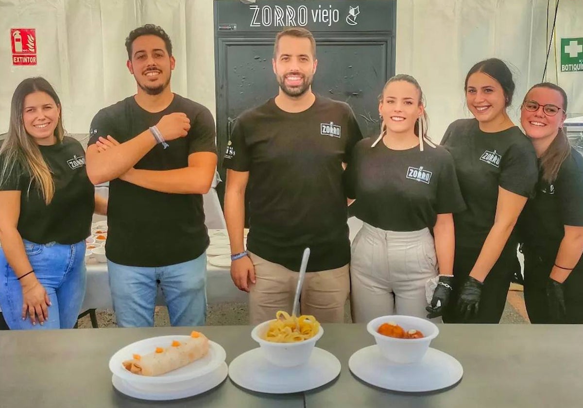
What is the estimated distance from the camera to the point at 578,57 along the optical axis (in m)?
1.85

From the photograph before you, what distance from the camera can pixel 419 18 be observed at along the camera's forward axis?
1814 millimetres

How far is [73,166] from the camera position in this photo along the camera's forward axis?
173 centimetres

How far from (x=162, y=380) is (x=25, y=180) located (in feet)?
3.36

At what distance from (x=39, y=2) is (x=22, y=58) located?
0.66 feet

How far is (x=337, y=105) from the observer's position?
176cm

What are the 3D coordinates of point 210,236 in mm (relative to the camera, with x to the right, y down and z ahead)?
(-279, 113, 1810)

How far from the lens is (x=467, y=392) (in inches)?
38.6

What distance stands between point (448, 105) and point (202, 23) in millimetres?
883

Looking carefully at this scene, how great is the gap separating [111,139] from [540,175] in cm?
142

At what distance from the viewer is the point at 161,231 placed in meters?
1.73

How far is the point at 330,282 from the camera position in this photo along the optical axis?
1.77 metres

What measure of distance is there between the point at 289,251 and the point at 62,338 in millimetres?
774

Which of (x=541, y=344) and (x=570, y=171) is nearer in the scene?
(x=541, y=344)

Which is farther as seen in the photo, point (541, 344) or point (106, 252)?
point (106, 252)

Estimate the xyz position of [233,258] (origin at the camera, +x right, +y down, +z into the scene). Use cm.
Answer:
(-20, 19, 179)

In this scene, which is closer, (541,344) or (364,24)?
(541,344)

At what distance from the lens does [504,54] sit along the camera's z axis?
179cm

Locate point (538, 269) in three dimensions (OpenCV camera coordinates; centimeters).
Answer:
(84, 23, 179)

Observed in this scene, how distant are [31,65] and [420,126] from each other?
1.34m

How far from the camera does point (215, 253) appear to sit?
183 cm
